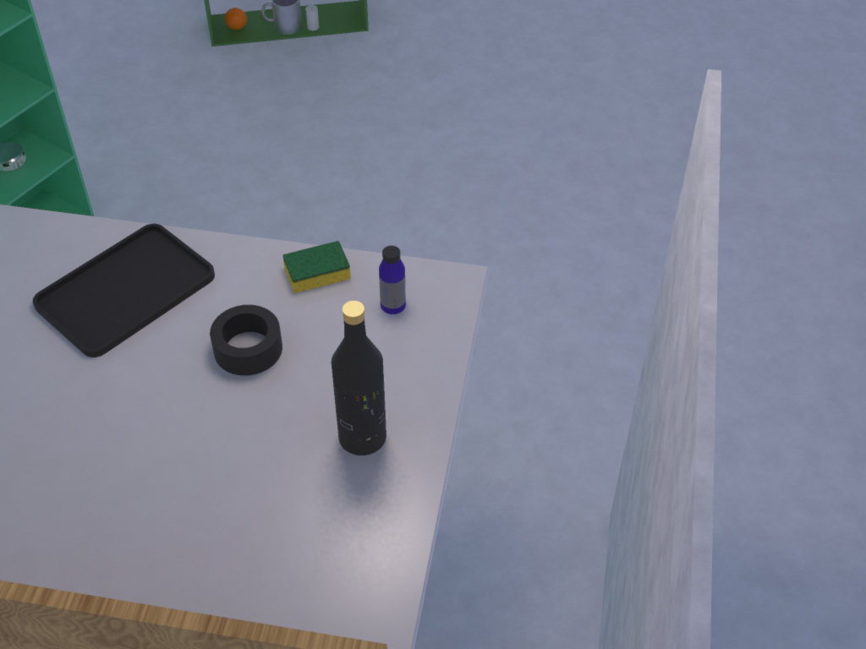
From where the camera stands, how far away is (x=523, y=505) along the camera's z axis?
2.653 m

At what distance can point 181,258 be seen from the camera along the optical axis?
210.2cm

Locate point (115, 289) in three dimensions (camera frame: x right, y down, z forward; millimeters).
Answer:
(-557, -62, 2051)

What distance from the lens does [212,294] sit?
6.719 ft

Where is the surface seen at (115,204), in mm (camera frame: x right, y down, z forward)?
(-898, -338, 3305)

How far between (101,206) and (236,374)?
155.9cm

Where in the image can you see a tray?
(123, 289)

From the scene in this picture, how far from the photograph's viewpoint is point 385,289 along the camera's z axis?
6.481 feet

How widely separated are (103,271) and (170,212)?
4.053 ft

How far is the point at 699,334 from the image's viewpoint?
4.532 ft

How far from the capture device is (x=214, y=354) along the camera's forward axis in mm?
1938

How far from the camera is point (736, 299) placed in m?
3.073

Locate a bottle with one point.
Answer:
(359, 386)

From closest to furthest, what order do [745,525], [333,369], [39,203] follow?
[333,369] < [745,525] < [39,203]

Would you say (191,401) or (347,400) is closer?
(347,400)

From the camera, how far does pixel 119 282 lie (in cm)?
206.2

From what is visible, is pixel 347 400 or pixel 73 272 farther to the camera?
pixel 73 272

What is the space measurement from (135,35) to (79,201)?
2.772 feet

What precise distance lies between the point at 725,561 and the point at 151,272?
4.532 feet
